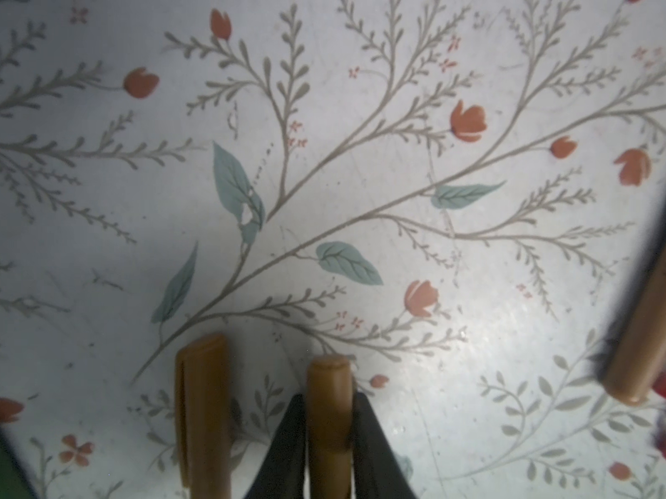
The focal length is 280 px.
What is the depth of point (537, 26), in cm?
8.2
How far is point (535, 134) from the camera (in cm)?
8.6
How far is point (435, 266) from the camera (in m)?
0.09
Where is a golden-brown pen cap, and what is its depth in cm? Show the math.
Pixel: (328, 414)
Edge pixels: (306, 426), (351, 427)
Span in the image = √((351 - 306)² + (427 - 426)²) = 45 px
Physical span ≈ 1.3 cm
Distance from the camera = focal length × physical span / span in the image = 280 × 1.3 / 45 = 8.1 cm
